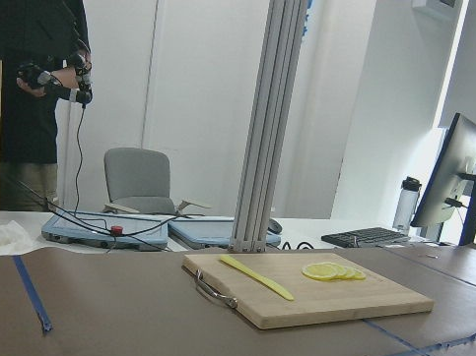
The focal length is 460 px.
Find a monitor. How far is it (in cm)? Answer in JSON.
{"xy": [458, 157], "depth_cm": 132.7}
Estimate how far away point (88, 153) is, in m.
2.56
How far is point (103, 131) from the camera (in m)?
2.57
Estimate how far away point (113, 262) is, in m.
0.71
